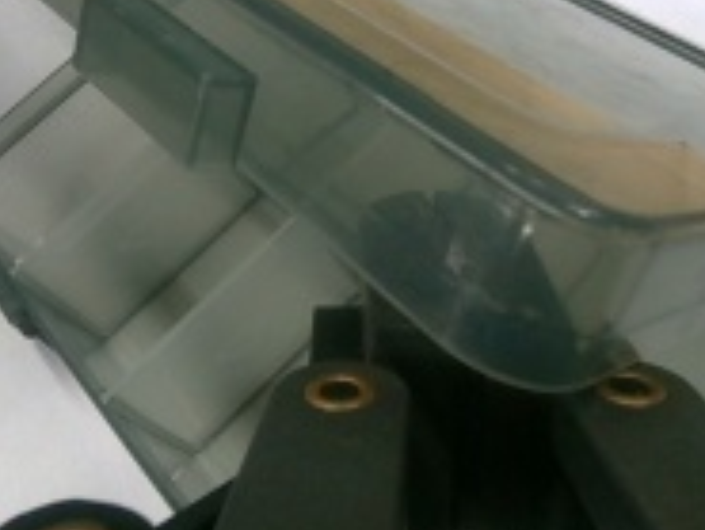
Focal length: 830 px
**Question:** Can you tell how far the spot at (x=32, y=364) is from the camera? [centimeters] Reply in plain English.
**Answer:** That's 24.4 centimetres.

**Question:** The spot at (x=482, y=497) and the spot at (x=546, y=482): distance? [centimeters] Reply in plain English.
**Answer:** Looks like 0.7 centimetres.

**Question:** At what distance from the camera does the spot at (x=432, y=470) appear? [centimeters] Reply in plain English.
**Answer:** Estimated at 8.4 centimetres.

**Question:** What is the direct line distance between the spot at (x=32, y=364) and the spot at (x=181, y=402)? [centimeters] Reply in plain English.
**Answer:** Roughly 7.3 centimetres in a straight line.

